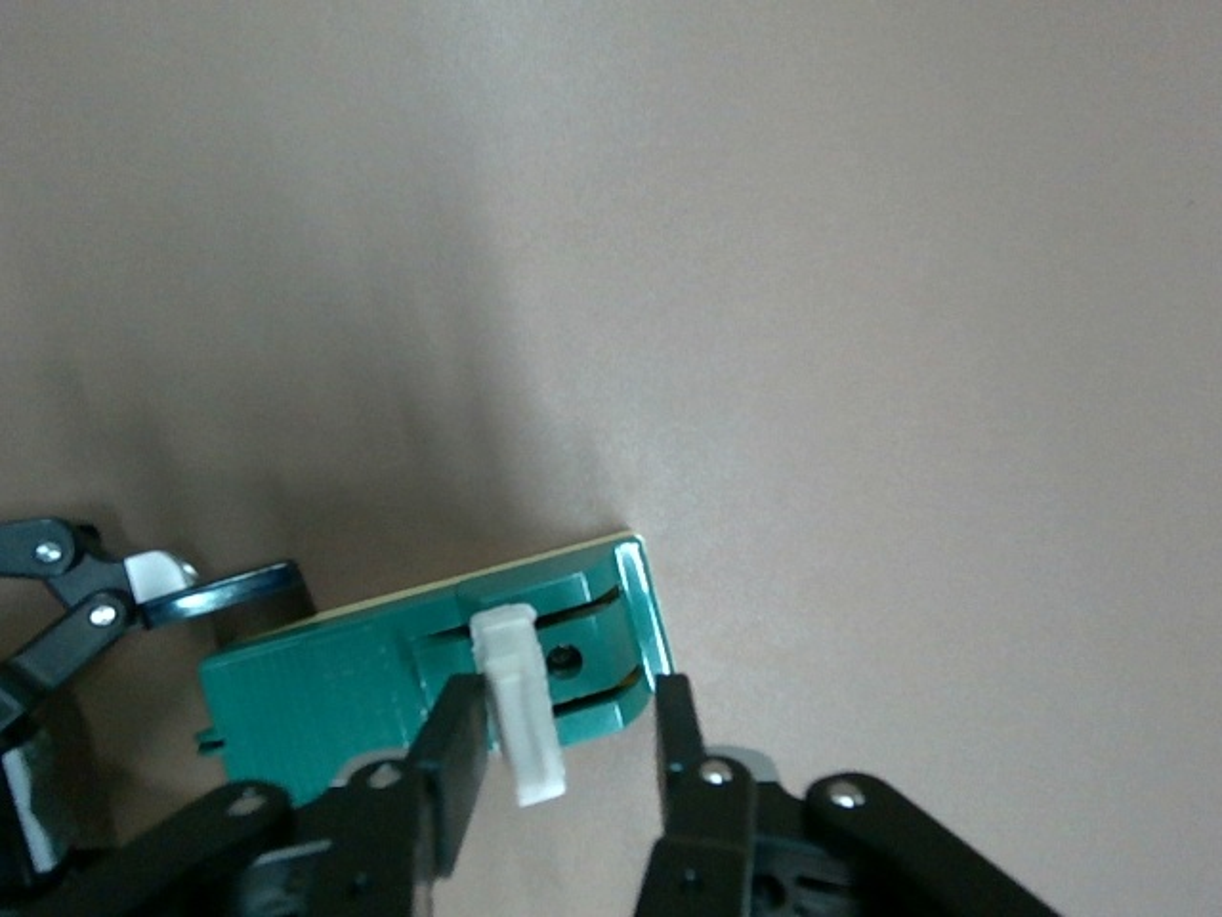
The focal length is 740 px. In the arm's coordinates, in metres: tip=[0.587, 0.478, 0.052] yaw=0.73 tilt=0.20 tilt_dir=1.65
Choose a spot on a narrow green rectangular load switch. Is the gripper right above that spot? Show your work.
Narrow green rectangular load switch: at (329, 688)
Spot straight below the gripper: (567, 730)
Offset right in the image ≈ -0.059 m
Offset up in the image ≈ 0.003 m
Image right, in the arm's axes = (cos(yaw), sin(yaw)) = (cos(0.73), sin(0.73)) = (0.745, 0.667)
Image up, in the arm's axes = (-sin(yaw), cos(yaw)) = (-0.667, 0.745)
Move = offset right * image right + offset up * image up = -0.059 * (0.745, 0.667) + 0.003 * (-0.667, 0.745) = (-0.046, -0.037) m
Target = tip + move = (0.587, 0.478) + (-0.046, -0.037) = (0.541, 0.441) m
Distance to move = sqrt((-0.046)^2 + (-0.037)^2) = 0.059 m
Lined up (within 0.02 m)? 0.059 >= 0.02, so no
